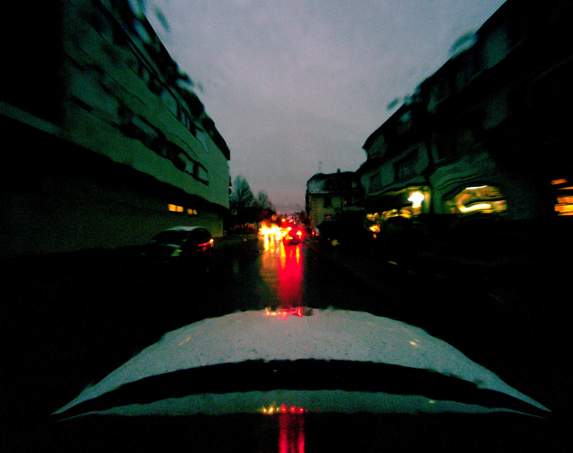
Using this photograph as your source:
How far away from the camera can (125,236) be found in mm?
9836

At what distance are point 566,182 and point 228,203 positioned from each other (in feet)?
93.1

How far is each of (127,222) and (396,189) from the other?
15.3m

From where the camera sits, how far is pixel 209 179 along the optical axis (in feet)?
62.4

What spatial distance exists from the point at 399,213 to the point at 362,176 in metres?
7.58

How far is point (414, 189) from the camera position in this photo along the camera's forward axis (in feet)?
46.6

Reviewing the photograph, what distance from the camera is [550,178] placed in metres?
7.45

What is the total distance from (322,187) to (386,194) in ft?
61.6

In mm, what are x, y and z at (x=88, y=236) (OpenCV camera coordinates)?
(-6991, 341, 7981)

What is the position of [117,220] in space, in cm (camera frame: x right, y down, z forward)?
(-707, -25, 944)

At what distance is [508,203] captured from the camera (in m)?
8.40

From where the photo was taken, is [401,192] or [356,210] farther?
[356,210]

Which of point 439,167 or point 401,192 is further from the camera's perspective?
point 401,192

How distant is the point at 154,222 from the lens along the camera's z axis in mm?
12143

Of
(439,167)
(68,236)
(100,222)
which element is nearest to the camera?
(68,236)

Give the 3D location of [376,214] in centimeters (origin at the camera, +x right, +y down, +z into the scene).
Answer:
(880, -113, 2102)

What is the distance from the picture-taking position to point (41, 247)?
21.2 ft

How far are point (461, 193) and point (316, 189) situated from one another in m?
24.5

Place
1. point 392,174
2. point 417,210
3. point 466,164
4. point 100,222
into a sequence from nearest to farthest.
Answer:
point 100,222, point 466,164, point 417,210, point 392,174

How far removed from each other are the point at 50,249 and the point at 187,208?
9.95 metres

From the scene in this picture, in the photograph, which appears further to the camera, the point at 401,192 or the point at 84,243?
the point at 401,192

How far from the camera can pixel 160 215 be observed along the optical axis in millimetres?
12681

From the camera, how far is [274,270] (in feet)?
25.5
